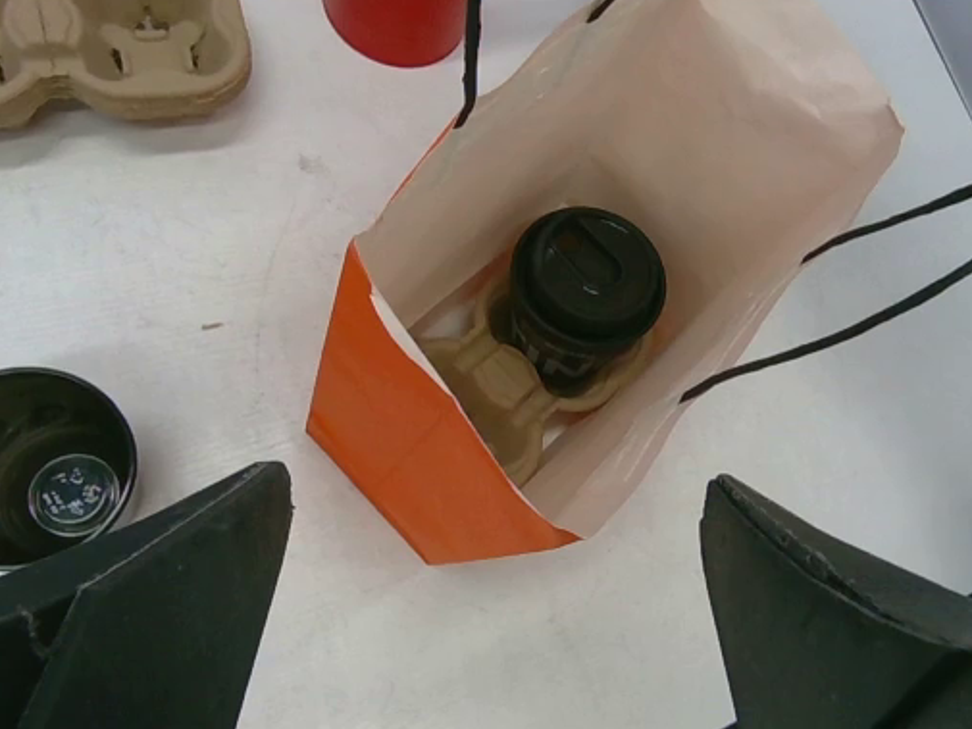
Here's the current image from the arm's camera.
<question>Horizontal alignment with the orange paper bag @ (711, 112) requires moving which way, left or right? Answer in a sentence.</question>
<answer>Aligning the TCP with the orange paper bag @ (711, 112) requires a shift to the right.</answer>
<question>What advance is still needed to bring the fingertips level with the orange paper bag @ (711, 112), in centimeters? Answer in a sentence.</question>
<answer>Depth-wise, along the approach, the orange paper bag @ (711, 112) lies in front of the fingers by 24.5 centimeters.</answer>
